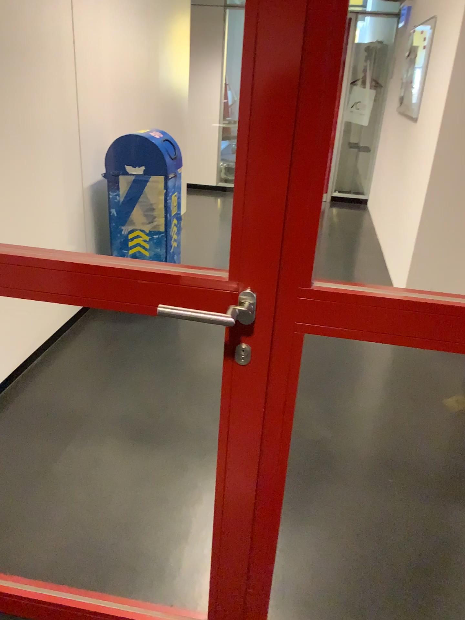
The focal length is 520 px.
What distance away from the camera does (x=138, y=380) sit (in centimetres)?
262

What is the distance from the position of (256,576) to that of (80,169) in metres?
2.42

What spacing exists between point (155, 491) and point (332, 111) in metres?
1.57

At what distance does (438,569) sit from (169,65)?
4.17 metres

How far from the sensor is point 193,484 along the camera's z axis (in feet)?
6.49

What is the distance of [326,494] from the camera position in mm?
1973

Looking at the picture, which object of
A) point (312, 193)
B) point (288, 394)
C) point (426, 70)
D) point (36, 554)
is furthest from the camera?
point (426, 70)

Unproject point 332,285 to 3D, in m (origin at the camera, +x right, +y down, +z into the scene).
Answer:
(0.18, -0.04, 0.95)

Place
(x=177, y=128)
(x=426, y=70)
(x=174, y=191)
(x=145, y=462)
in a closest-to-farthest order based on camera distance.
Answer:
(x=145, y=462)
(x=174, y=191)
(x=426, y=70)
(x=177, y=128)

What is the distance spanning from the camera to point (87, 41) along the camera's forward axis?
2.83 m

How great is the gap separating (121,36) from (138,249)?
1.38 metres

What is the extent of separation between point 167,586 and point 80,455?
0.70 m

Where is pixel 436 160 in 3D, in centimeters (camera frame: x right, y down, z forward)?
(133, -97, 338)

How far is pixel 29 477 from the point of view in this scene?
196 cm

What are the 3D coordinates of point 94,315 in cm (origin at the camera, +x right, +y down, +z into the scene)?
(-88, 4, 327)

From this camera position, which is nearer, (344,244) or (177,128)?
(344,244)

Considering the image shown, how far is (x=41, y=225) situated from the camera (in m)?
2.58

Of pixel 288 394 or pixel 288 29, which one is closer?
pixel 288 29

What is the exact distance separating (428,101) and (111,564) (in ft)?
10.9

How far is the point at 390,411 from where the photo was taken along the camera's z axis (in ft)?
8.22

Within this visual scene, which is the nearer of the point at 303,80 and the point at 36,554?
the point at 303,80

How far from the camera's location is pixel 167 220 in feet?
10.3

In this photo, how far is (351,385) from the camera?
8.82 feet
